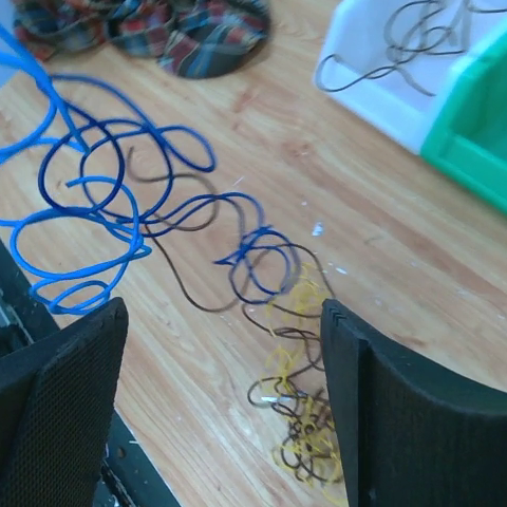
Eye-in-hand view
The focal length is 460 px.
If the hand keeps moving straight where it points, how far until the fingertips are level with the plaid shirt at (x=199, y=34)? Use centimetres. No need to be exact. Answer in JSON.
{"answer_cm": 42}
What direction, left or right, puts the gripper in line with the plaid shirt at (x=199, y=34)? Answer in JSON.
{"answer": "left"}
